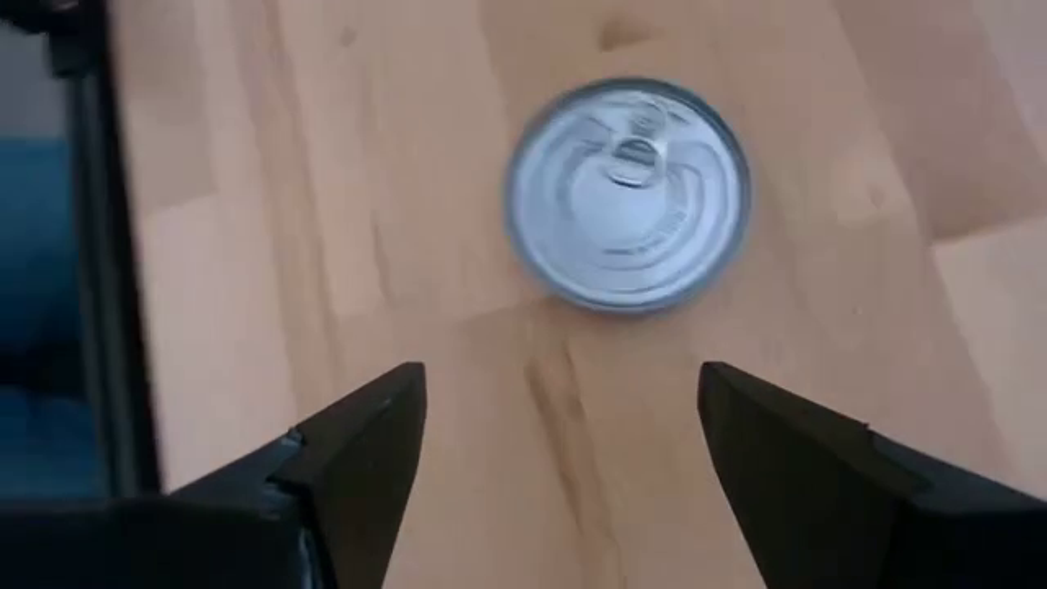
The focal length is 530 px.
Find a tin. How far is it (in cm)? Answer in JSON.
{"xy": [625, 195], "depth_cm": 19.0}
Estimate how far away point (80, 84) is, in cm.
26.9
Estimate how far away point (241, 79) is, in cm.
25.8
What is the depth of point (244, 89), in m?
0.257
